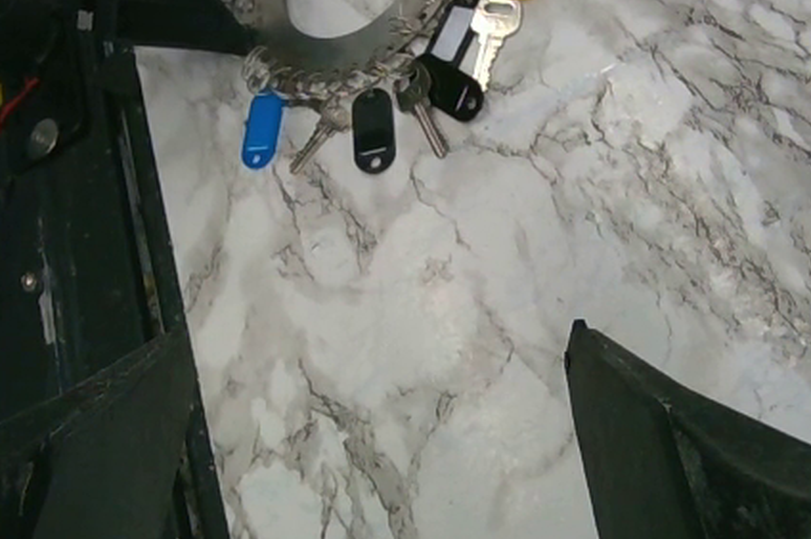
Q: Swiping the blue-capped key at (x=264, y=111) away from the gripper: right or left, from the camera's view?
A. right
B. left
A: B.
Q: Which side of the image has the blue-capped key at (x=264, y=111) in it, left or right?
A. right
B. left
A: B.
